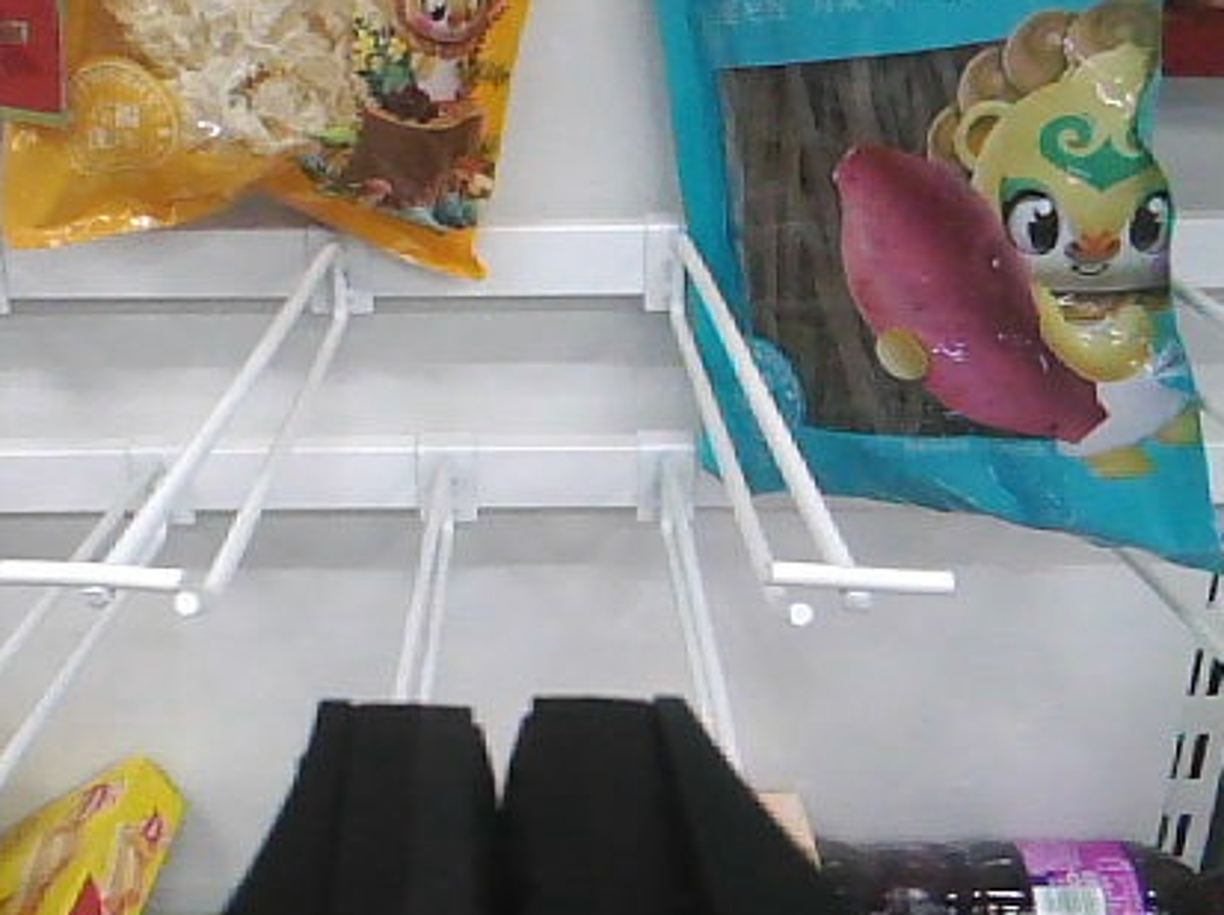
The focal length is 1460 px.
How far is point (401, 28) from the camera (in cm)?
52.2
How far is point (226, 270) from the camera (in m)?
0.597
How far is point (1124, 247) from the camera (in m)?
0.472
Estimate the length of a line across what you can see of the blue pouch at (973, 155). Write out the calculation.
True span ≈ 16.9 cm
Edges: (681, 178), (1145, 143)
Apparent span = √((1145 - 681)² + (178 - 143)²) = 465 px
